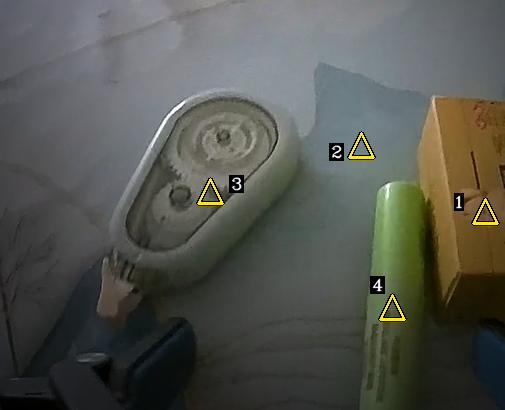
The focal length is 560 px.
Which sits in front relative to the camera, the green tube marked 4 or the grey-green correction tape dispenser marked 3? Pretty sure it's the green tube.
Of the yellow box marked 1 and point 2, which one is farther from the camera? I think point 2.
